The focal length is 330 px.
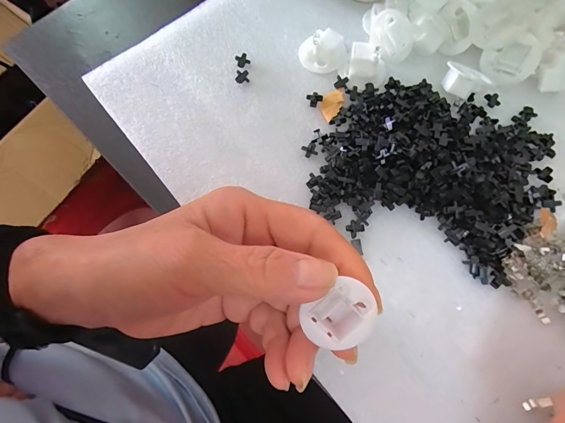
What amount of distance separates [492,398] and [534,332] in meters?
0.04

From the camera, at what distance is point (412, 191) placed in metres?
0.20

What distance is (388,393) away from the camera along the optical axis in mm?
176

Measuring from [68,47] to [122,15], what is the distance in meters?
0.05

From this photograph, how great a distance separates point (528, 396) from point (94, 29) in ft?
1.22

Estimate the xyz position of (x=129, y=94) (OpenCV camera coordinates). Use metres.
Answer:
(-0.106, -0.081, 0.231)

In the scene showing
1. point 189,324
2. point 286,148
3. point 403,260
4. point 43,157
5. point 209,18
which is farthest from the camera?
point 43,157

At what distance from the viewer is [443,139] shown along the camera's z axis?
0.20 metres

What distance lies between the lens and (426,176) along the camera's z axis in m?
0.20

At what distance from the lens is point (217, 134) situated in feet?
0.73

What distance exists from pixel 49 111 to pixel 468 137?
466mm

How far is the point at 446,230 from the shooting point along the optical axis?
0.20 metres

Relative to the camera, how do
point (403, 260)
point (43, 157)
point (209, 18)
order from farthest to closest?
point (43, 157) → point (209, 18) → point (403, 260)

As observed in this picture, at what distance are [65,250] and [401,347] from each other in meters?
0.18

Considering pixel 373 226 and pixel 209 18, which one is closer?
pixel 373 226

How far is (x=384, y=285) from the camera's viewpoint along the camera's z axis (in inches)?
7.53

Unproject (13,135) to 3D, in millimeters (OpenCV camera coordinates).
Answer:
(-329, -93, 409)

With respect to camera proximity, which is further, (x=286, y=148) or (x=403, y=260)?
(x=286, y=148)

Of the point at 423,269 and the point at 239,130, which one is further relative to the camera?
the point at 239,130

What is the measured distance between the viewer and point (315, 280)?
0.13 meters

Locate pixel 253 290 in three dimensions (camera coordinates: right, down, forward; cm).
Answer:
(-1.1, 3.0, 12.8)

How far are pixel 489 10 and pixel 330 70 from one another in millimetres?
99

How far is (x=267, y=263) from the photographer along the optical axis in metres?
0.13
